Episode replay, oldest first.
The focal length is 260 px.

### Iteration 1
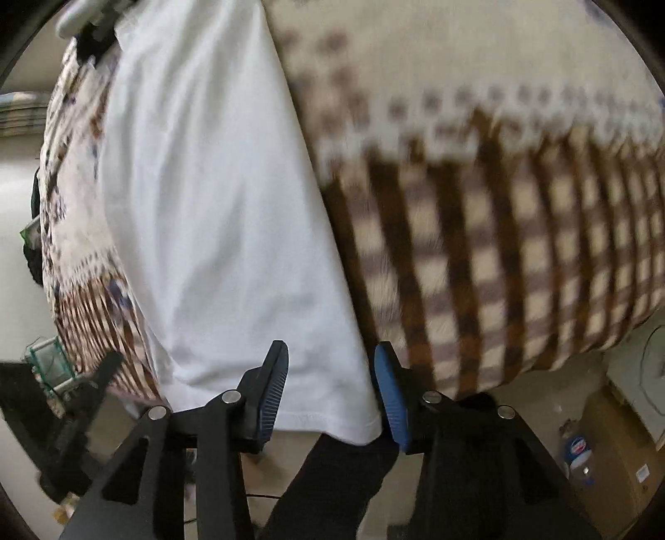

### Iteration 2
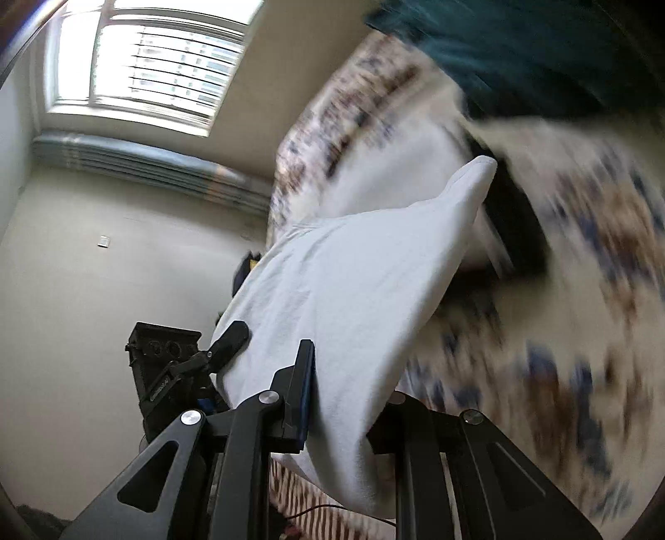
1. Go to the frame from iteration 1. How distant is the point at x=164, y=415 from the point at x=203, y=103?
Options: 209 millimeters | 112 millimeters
209 millimeters
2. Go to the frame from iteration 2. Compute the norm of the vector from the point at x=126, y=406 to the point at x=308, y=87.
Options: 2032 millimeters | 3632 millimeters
2032 millimeters
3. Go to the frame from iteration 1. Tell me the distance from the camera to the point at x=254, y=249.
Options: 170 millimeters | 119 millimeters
170 millimeters
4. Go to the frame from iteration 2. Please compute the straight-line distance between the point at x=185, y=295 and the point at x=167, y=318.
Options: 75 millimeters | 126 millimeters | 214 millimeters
214 millimeters
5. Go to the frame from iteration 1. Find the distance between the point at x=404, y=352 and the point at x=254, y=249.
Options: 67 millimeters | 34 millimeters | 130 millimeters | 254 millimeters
130 millimeters
